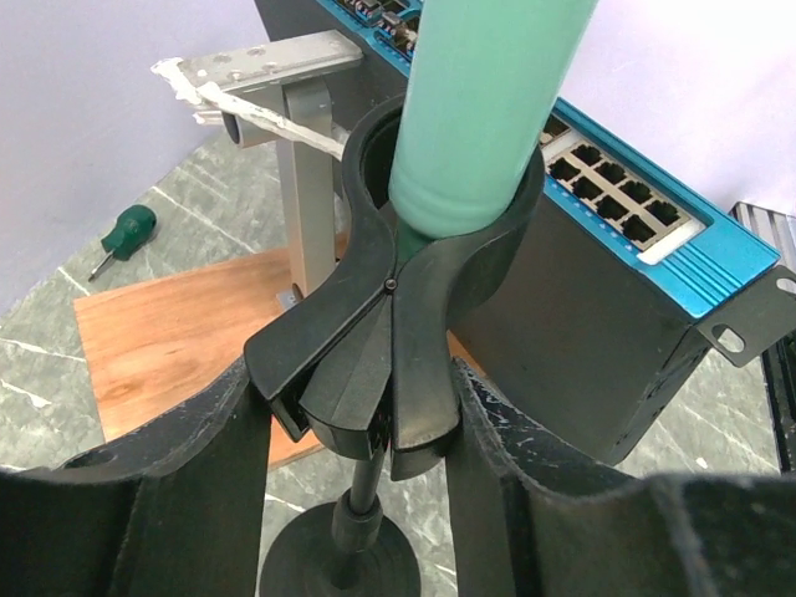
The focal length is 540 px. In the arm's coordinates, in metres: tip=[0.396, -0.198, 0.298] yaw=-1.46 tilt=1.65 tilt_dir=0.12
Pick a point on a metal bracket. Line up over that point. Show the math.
Metal bracket: at (768, 310)
Where the gripper would land: (365, 364)
Gap right in the image ≈ 0.139 m
Gap up in the image ≈ 0.038 m
Image right, in the arm's axes = (cos(yaw), sin(yaw)) = (cos(-1.46), sin(-1.46)) = (0.111, -0.994)
Image up, in the arm's axes = (-sin(yaw), cos(yaw)) = (0.994, 0.111)
Move = gap right · image right + gap up · image up = 0.139 · (0.111, -0.994) + 0.038 · (0.994, 0.111) = (0.053, -0.134) m
Target = tip + move = (0.396, -0.198) + (0.053, -0.134) = (0.449, -0.332) m
Length of the move = √(0.053² + (-0.134)²) = 0.144 m
Lined up already (within 0.02 m)? 0.144 ≥ 0.02, so no
